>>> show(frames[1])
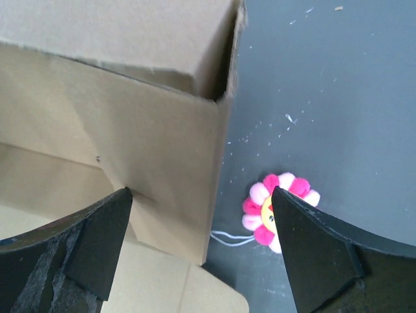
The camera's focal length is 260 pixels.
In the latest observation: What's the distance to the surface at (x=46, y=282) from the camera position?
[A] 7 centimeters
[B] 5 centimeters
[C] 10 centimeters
A
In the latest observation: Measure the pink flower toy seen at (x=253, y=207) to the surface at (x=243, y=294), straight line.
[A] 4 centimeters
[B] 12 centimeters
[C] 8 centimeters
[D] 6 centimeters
C
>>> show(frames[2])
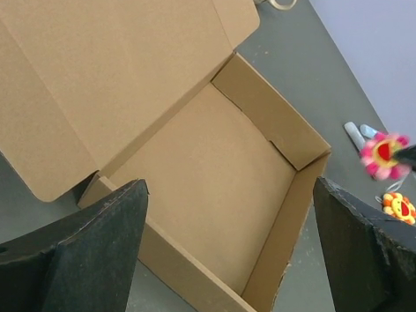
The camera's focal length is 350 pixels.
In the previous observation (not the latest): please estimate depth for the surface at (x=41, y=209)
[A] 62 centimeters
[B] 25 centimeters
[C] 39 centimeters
B
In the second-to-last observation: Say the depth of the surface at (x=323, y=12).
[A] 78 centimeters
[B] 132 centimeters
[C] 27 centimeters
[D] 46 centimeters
C
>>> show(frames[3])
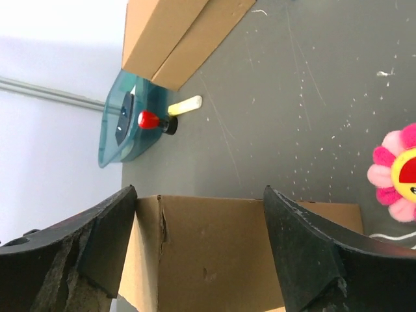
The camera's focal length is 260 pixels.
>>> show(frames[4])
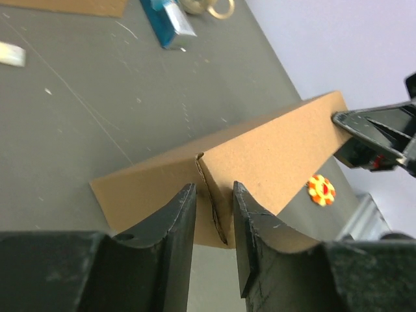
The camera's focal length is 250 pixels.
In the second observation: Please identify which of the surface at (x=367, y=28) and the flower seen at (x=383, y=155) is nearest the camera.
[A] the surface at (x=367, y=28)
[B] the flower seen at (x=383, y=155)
B
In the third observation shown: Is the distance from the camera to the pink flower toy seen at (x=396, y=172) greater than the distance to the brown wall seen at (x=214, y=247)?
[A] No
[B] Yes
B
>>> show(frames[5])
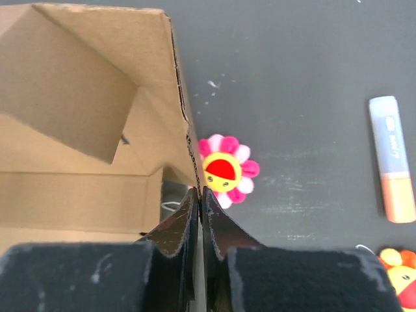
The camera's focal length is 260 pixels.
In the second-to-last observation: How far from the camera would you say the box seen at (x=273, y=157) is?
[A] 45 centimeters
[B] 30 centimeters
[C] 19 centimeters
C
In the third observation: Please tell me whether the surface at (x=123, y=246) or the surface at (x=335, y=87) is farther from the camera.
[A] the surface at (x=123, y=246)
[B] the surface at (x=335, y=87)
B
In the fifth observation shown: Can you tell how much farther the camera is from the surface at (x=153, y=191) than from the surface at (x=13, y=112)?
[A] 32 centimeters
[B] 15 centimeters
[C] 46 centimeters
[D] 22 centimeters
B
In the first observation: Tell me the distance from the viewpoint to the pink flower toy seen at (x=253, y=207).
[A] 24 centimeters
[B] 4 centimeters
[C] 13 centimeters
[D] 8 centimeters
A
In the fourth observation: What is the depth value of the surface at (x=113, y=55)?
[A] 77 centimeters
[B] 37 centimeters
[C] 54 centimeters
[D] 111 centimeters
B
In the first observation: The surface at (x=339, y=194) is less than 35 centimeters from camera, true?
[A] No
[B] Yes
B
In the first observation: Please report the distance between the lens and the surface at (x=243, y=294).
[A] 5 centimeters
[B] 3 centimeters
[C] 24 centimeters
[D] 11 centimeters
C
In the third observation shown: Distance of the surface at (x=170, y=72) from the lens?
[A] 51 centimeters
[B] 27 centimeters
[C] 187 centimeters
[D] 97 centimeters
A
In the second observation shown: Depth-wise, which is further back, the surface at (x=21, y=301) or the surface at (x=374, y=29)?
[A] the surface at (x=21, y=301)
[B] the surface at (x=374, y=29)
B
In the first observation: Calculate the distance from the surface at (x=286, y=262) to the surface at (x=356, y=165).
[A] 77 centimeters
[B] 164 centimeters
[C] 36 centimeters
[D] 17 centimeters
D
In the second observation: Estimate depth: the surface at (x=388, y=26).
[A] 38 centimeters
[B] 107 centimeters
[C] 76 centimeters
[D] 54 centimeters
C
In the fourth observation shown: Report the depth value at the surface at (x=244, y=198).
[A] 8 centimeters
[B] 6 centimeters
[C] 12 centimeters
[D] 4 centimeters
C
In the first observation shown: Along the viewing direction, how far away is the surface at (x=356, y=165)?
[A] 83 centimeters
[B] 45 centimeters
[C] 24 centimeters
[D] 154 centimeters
C
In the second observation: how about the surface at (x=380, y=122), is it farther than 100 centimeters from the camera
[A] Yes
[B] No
B
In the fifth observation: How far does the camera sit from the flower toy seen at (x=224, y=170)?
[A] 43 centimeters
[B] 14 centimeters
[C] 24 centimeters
C
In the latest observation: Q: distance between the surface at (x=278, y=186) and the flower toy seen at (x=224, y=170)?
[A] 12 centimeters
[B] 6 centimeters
B
